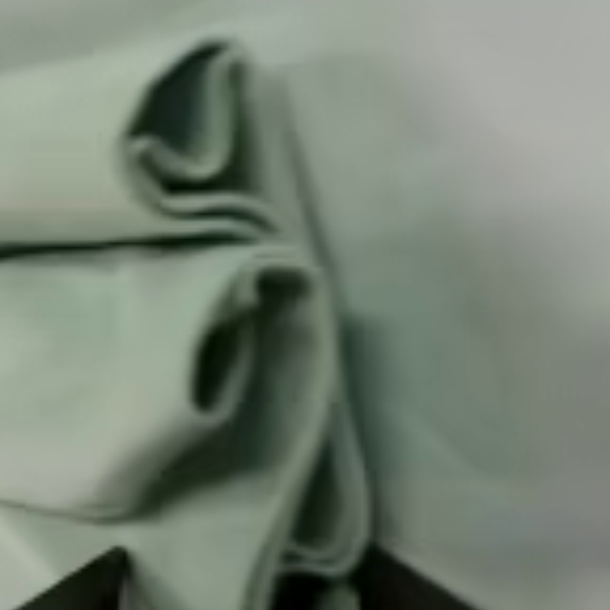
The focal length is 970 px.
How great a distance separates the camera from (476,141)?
154mm

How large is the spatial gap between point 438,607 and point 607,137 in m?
0.08

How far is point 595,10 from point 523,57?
1.2 cm

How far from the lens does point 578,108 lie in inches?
5.65

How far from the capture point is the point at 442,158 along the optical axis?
158 mm

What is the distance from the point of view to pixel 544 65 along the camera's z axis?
5.67 inches

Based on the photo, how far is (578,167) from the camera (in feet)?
0.48

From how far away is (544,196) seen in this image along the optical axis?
0.15 meters

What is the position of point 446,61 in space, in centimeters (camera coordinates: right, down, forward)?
(2.1, -3.6, 15.2)

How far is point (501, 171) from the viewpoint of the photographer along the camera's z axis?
0.15 m

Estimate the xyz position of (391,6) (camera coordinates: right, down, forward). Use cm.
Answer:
(1.3, -4.5, 15.4)

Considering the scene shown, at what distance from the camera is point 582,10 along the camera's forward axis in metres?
0.14

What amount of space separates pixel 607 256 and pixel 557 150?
0.02 meters

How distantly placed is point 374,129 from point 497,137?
0.02m

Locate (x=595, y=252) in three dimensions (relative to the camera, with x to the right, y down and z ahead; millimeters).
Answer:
(43, -8, 150)

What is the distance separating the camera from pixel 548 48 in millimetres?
143
